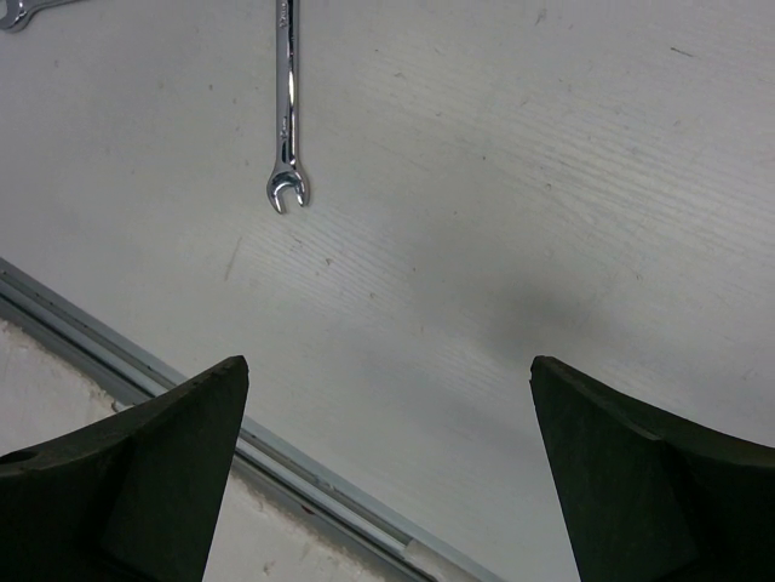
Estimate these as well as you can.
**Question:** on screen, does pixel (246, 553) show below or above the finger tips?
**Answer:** below

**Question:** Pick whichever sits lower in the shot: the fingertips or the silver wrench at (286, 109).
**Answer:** the fingertips

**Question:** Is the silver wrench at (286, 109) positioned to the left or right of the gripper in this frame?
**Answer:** left

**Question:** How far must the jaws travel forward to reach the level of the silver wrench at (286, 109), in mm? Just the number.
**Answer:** 167

